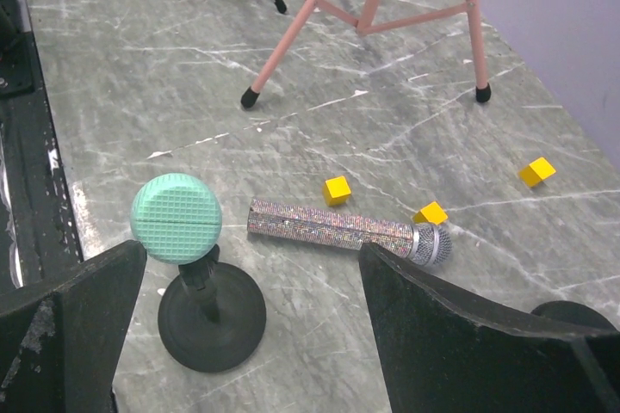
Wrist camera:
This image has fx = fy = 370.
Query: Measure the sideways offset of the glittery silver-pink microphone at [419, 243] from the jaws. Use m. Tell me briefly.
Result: For the glittery silver-pink microphone at [419, 243]: 0.177m right.
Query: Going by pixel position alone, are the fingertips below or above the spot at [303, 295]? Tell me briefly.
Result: The fingertips appear above the spot at [303, 295] in the camera image.
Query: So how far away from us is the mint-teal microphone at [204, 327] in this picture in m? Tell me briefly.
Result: 0.391m or so.
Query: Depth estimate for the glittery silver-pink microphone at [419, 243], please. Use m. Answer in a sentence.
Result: I'd estimate 0.409m.
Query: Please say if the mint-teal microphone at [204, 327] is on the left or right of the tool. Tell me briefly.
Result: Left, as far as I can tell.
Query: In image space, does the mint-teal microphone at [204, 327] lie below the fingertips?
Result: Yes.
